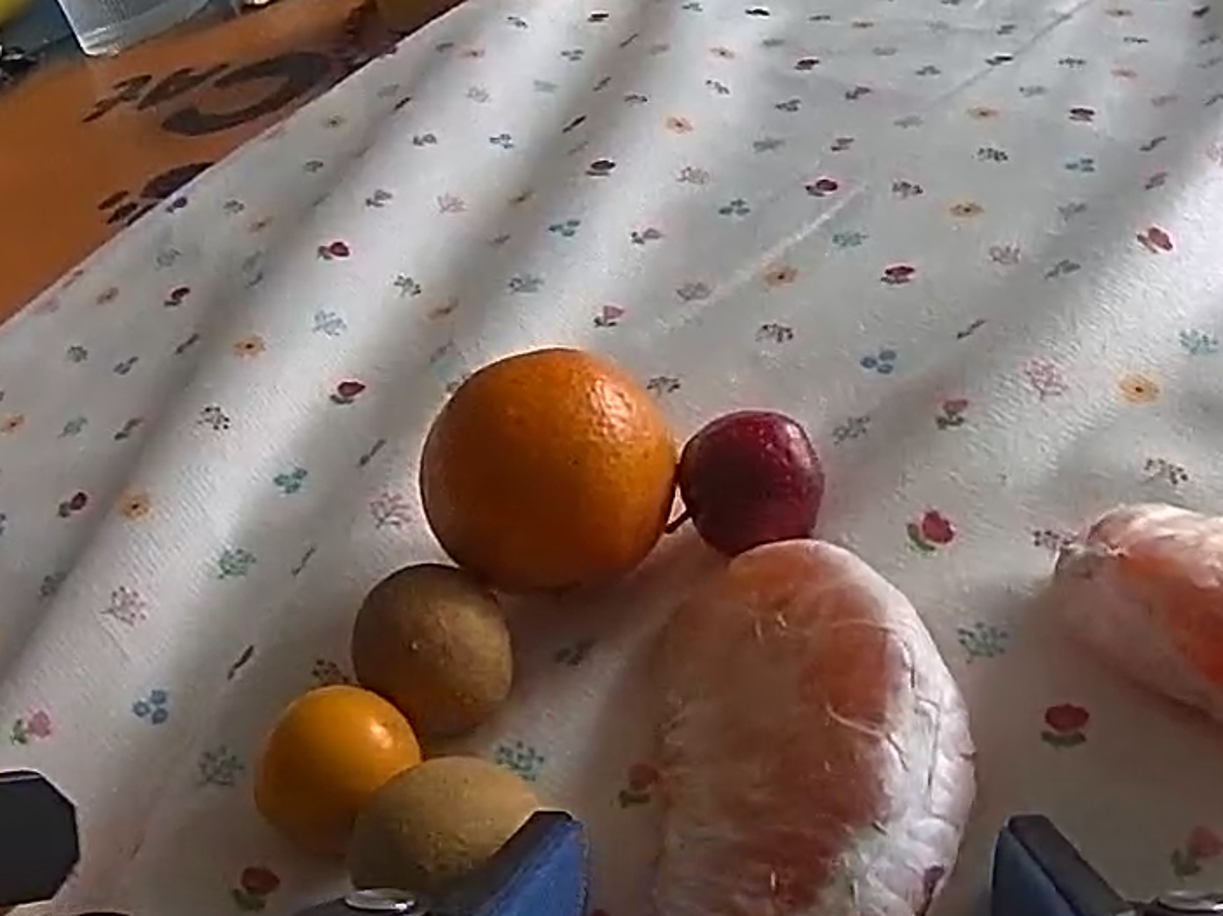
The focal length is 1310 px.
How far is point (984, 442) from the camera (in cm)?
22.8
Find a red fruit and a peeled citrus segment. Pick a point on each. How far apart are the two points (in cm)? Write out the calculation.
Red fruit: pixel (752, 478), depth ≈ 21.0 cm
Peeled citrus segment: pixel (812, 707), depth ≈ 17.3 cm
Offset across the image ≈ 3.3 cm
Depth offset = 21.0 - 17.3 = 3.7 cm
Straight-line distance = √(offset across the image² + depth offset²) = √(3.3² + 3.7²) = 5.0 cm
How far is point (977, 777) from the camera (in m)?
0.183
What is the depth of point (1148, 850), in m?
0.168
